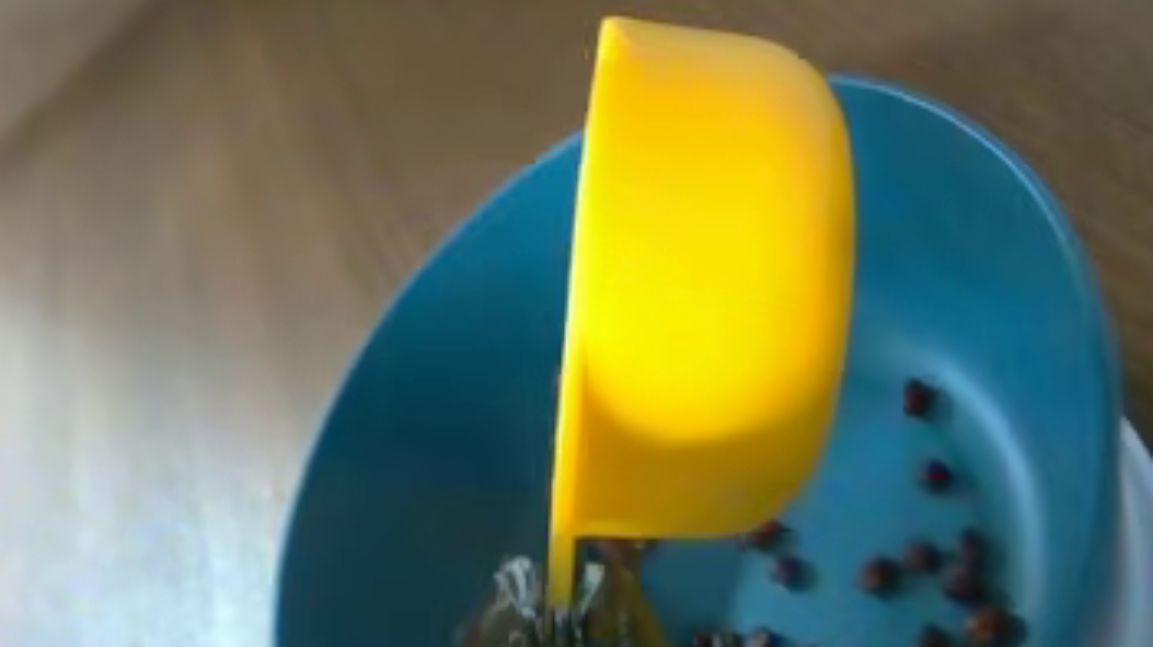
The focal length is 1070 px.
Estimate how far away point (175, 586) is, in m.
0.411
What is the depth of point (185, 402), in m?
0.486
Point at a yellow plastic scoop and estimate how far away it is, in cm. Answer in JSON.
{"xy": [707, 290], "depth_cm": 9.8}
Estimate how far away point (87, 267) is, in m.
0.639
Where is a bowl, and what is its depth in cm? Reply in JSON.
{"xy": [977, 313], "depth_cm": 21.1}
